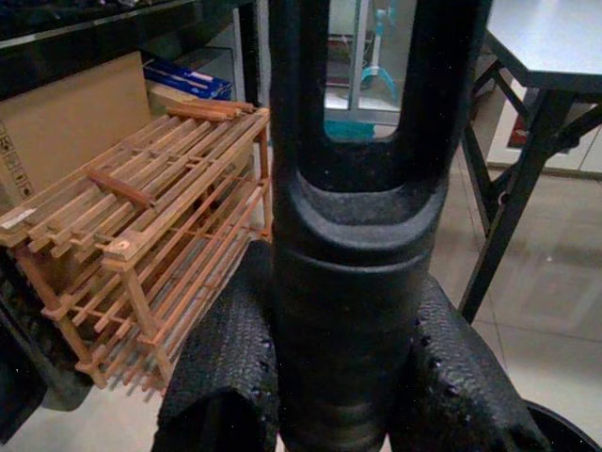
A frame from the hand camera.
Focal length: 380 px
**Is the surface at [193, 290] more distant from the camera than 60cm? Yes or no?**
Yes

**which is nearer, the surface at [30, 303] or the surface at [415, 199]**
surface at [415, 199]

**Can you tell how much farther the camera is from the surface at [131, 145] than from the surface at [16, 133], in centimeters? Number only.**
17.4

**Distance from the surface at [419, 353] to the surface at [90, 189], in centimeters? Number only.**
73.7

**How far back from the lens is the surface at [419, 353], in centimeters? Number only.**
6.2

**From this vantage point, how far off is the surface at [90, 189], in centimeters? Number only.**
67.7

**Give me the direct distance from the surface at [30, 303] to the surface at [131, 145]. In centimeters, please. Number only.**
36.8

